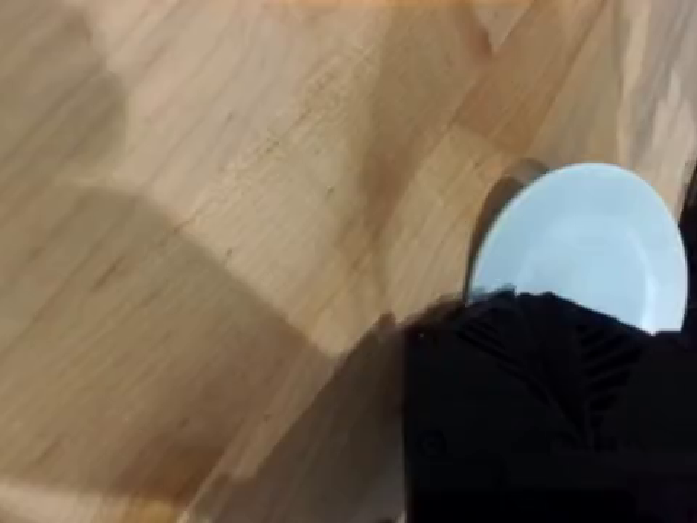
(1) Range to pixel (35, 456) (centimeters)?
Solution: It's 9.6 cm away.
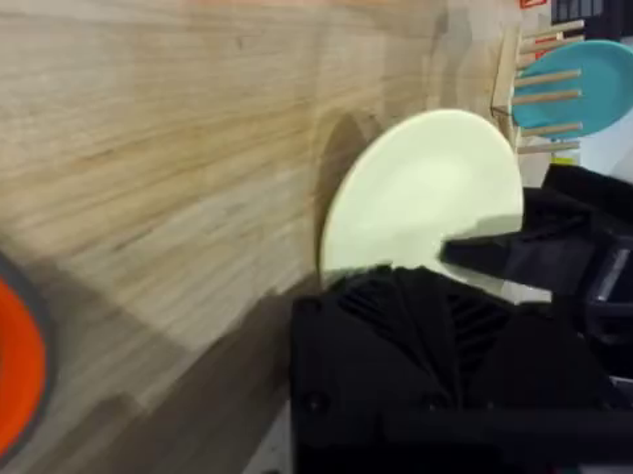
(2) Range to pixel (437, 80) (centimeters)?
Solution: It's 32.4 cm away.
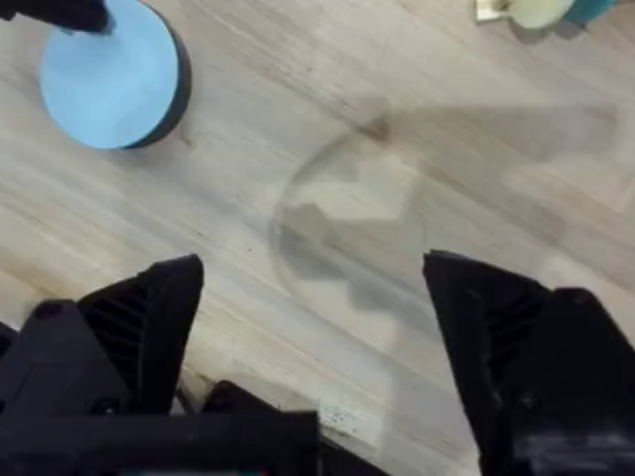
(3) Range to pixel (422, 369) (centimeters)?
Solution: It's 41.0 cm away.
